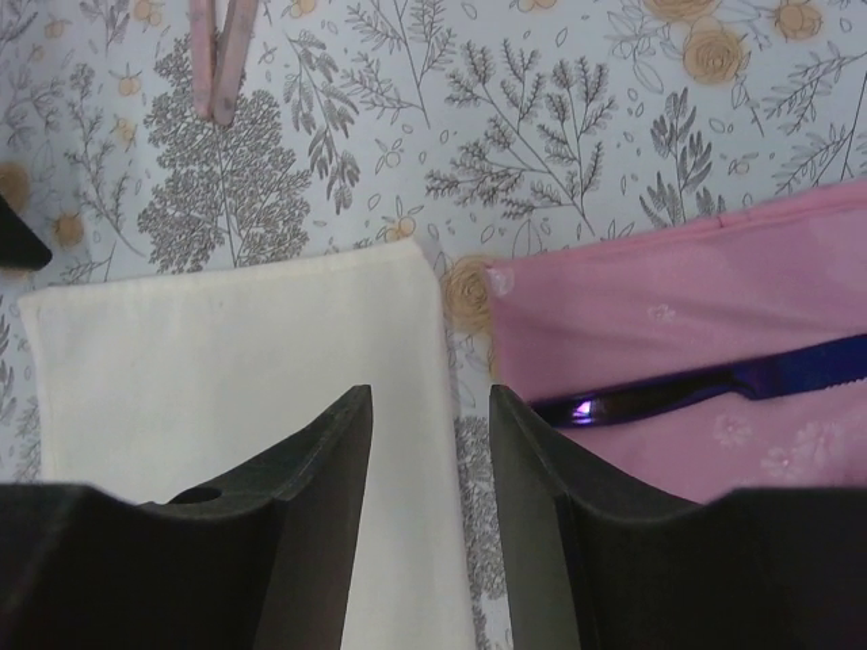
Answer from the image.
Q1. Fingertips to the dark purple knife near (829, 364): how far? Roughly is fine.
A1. 19 cm

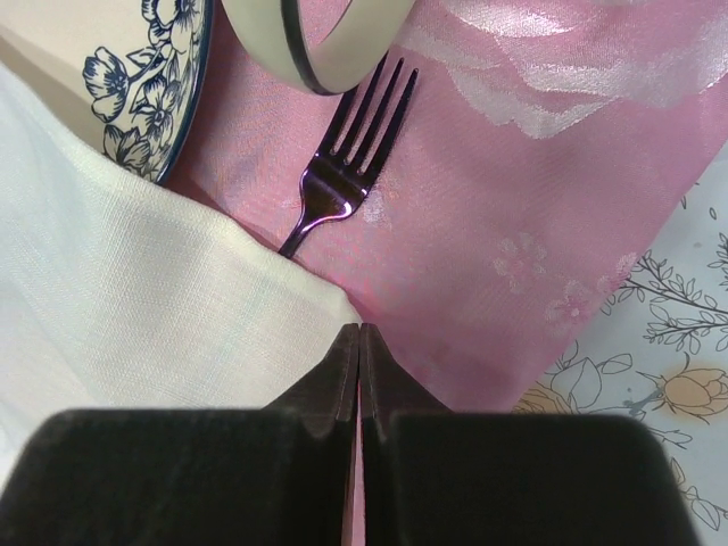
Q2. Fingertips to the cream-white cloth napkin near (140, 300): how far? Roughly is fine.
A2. 8 cm

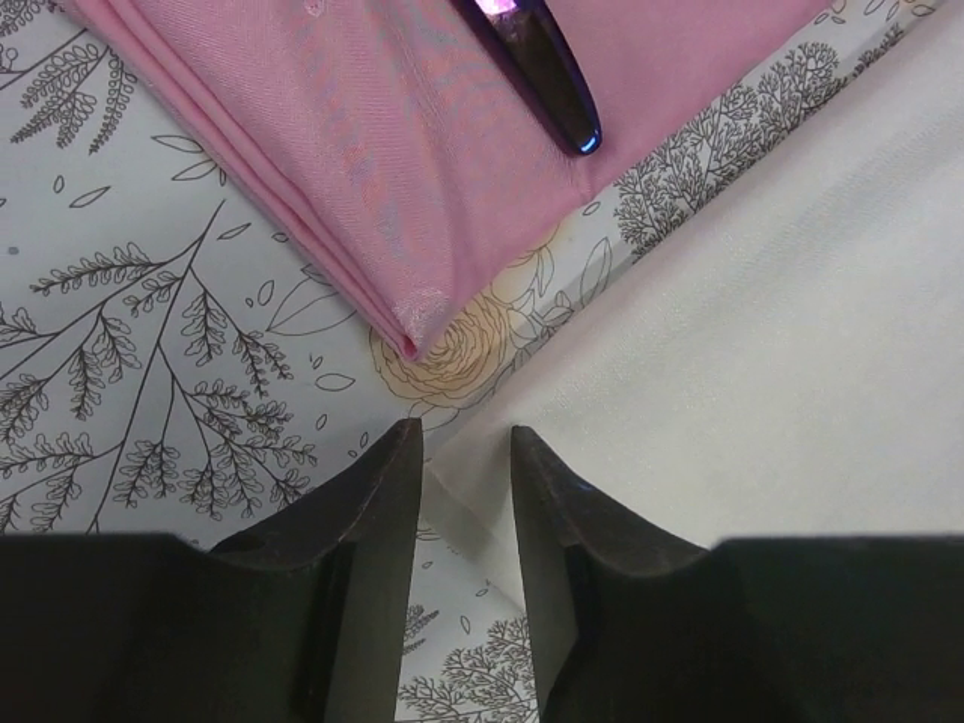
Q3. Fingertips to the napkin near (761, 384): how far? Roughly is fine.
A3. 11 cm

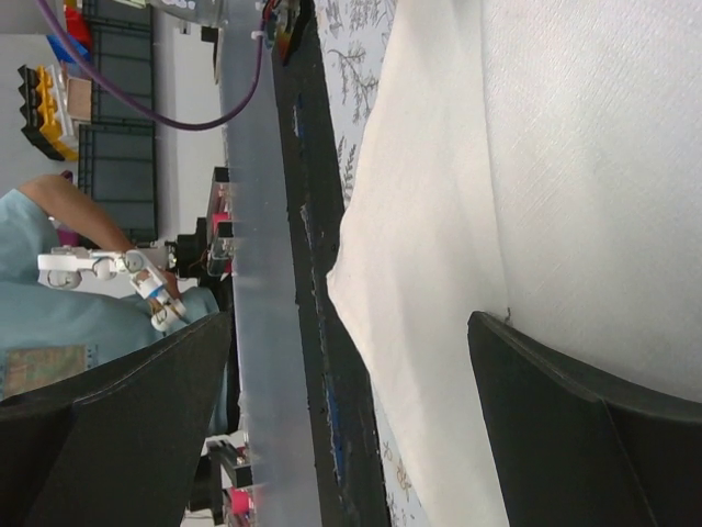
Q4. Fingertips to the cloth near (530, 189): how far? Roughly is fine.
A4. 7 cm

